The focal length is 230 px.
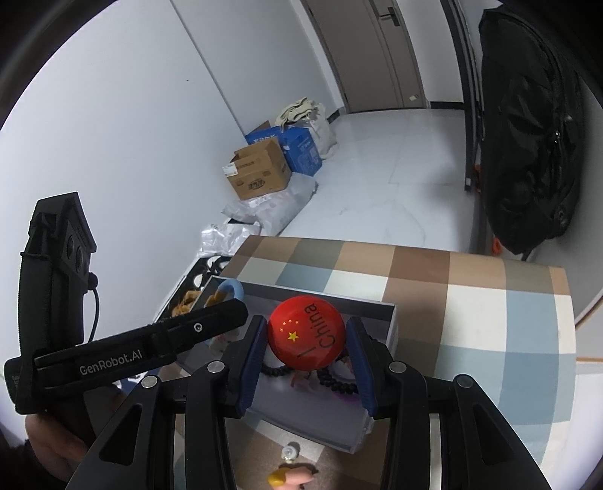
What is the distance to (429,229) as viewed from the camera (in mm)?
774

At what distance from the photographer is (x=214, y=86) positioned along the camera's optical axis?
2.925 ft

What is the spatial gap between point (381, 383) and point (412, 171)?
47.67 inches

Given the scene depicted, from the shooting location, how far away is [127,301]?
0.75 meters

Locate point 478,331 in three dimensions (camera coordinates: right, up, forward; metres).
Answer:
(0.146, -0.059, 0.153)

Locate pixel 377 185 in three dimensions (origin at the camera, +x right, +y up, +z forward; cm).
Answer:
(34.0, 37.4, 105.7)

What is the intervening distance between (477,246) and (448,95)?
5.957 ft

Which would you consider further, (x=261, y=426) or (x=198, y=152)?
(x=198, y=152)

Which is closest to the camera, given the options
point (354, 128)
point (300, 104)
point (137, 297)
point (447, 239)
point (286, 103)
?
point (447, 239)

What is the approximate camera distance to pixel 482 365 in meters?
0.13

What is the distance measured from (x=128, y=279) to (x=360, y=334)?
999mm

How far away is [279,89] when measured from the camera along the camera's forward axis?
130.9 cm

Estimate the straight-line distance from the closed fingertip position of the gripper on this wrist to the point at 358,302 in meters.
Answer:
0.04

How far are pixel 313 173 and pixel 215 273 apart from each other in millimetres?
809

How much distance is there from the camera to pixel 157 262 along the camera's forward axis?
0.86 m

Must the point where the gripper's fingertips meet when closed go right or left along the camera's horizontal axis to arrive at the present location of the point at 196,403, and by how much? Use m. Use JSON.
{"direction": "left", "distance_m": 0.034}

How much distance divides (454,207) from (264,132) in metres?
1.01

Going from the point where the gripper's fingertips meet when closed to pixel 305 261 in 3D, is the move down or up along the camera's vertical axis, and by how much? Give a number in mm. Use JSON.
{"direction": "up", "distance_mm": 38}

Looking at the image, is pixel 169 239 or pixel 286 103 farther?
pixel 286 103

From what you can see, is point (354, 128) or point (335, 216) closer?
point (335, 216)

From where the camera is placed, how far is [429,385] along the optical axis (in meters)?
0.07

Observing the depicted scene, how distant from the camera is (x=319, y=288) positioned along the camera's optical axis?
0.25 m

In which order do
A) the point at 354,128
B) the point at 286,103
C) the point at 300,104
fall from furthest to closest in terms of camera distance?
1. the point at 354,128
2. the point at 286,103
3. the point at 300,104

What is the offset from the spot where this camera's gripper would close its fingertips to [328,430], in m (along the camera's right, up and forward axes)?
(0.015, -0.094, 0.016)

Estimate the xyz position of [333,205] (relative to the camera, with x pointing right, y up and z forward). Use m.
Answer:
(0.120, 0.265, 1.061)

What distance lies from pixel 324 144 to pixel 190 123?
0.85m

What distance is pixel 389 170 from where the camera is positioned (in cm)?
110.7
